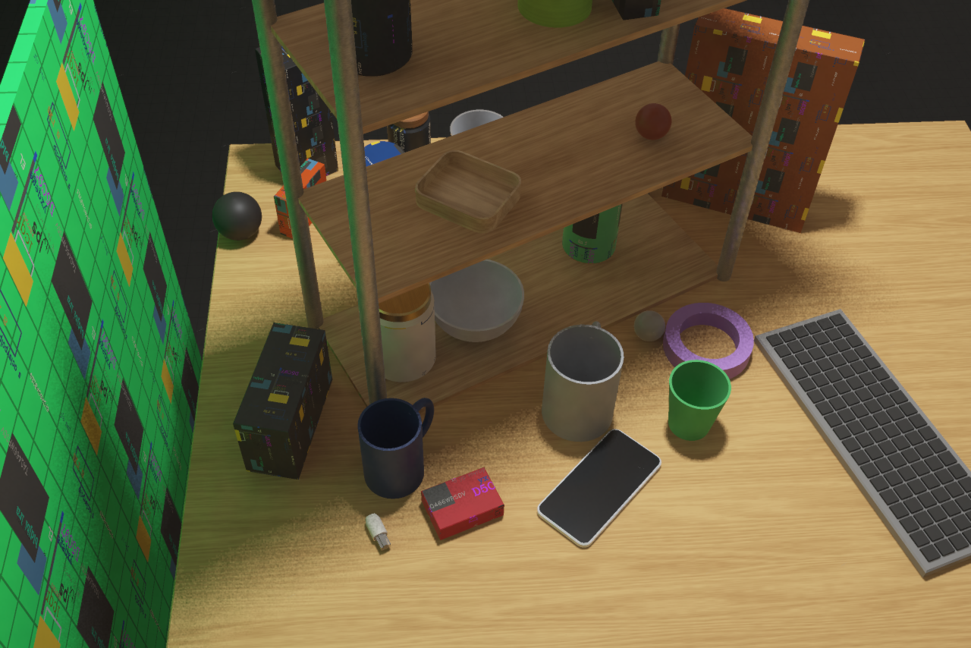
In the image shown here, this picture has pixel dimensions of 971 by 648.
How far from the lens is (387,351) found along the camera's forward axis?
50.14 inches

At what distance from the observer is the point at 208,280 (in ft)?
8.06

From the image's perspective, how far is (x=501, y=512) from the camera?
1206mm

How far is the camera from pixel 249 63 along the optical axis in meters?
2.98

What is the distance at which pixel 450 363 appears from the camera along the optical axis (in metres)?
1.34

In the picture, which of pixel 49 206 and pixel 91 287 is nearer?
pixel 49 206

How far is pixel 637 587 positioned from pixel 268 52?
0.68 metres

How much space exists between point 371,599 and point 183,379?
2.772ft

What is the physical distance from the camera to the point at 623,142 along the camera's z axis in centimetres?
127.5

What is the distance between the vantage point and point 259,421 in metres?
1.17

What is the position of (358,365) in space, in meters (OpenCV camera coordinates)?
(-0.159, 0.052, 1.338)

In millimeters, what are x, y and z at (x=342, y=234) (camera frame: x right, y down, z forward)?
(-156, -97, 1167)

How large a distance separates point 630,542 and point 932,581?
33.0cm

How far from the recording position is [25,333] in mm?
1132

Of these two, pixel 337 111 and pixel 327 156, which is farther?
pixel 327 156

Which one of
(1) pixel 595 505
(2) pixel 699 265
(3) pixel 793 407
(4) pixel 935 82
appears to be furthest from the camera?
(4) pixel 935 82

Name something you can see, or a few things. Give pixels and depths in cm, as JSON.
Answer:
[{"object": "bowl", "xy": [478, 301], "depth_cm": 140.3}]

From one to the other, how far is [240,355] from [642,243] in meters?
0.56
